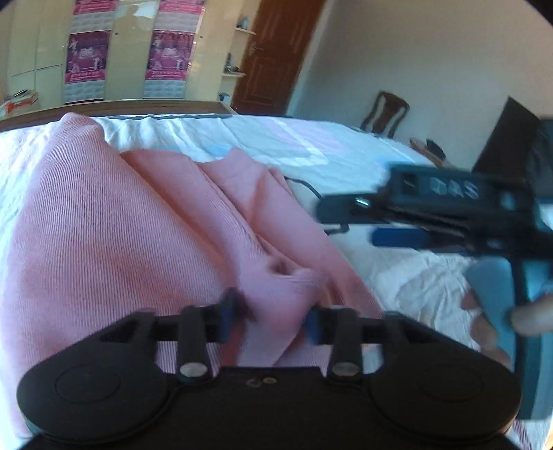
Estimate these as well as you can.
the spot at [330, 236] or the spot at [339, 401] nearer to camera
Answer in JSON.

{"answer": "spot at [339, 401]"}

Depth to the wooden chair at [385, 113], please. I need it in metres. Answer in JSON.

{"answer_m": 2.15}

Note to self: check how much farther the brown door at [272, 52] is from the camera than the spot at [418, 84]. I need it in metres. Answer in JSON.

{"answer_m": 0.82}

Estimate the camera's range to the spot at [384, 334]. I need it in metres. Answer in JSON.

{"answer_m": 0.08}

